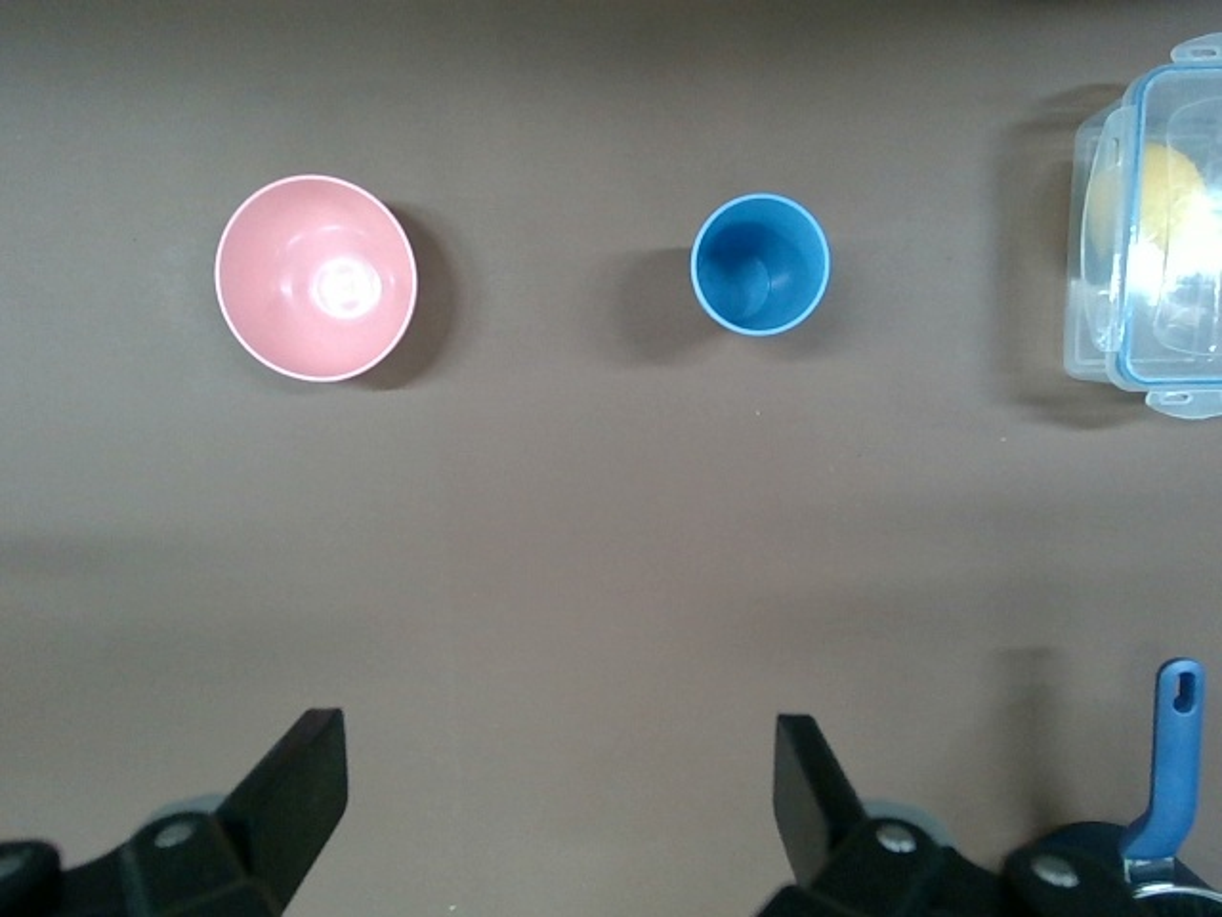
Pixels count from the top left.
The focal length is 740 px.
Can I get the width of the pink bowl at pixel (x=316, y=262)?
around 12.9 cm
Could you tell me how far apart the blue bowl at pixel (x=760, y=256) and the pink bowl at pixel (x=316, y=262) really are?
around 31.9 cm
